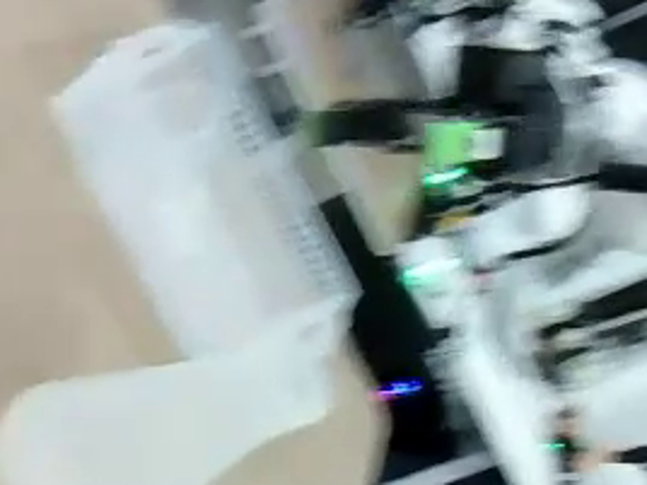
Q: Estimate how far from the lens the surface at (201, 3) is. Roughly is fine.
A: 3.76 m
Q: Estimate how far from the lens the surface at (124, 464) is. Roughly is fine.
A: 0.41 m
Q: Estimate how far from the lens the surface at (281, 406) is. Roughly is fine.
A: 0.40 m
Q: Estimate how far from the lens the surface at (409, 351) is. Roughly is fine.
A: 2.02 m
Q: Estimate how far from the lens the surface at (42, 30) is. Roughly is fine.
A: 0.66 m
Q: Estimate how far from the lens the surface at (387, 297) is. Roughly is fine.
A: 2.00 m
